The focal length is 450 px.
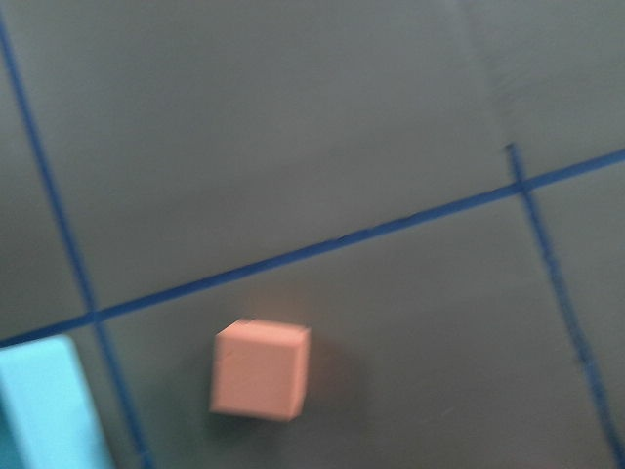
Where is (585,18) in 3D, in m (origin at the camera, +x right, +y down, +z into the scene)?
(0.233, -0.187, 0.386)

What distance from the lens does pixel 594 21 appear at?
38.5 centimetres

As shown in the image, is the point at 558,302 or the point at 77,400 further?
the point at 77,400

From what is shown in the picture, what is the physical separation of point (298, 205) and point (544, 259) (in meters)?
0.217

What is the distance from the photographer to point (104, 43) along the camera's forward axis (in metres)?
0.415

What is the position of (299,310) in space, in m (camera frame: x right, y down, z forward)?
(-0.012, 0.065, 0.401)

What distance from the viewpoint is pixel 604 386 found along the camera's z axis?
38.6 centimetres

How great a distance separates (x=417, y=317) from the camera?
395 millimetres

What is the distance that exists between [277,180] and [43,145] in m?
0.221

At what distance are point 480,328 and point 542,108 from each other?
0.642 ft

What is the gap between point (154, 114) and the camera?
0.411 metres

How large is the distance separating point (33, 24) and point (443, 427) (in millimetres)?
521

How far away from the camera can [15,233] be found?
42.0 centimetres

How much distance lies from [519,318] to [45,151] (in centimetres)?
44.9

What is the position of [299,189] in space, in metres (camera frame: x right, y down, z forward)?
(-0.012, -0.043, 0.403)

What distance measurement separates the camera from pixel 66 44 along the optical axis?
16.43 inches

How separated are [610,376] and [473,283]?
140mm

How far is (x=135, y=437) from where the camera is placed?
41.4 cm

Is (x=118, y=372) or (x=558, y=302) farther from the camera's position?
(x=118, y=372)

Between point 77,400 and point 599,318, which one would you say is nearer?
point 599,318

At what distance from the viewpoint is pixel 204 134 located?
1.339 ft
